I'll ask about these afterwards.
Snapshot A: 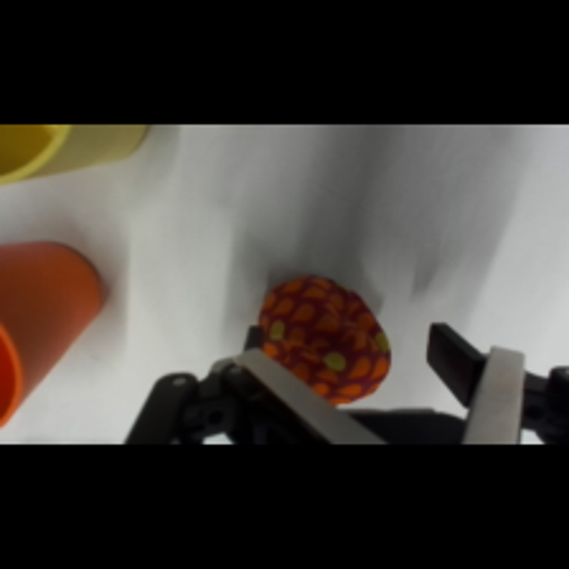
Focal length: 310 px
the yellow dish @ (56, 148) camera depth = 9.2 cm
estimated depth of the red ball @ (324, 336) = 13.9 cm
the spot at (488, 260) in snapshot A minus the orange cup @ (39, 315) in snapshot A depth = 5.9 cm
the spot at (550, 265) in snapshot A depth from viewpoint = 18.5 cm
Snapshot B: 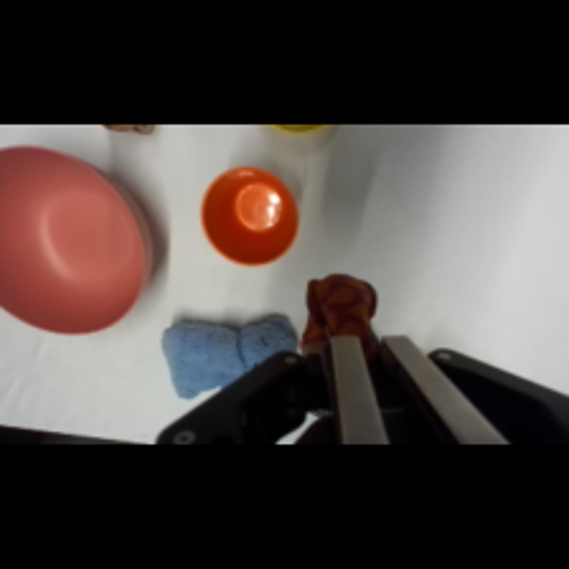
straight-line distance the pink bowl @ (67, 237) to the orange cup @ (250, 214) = 19.8 cm
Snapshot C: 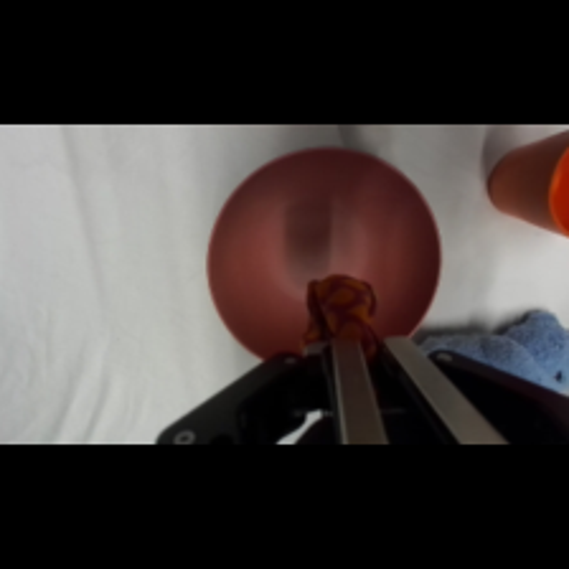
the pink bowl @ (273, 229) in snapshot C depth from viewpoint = 27.0 cm
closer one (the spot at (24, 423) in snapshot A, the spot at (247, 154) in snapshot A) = the spot at (247, 154) in snapshot A
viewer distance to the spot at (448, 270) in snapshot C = 28.5 cm
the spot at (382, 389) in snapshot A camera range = 20.9 cm
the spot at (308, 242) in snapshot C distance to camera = 27.6 cm
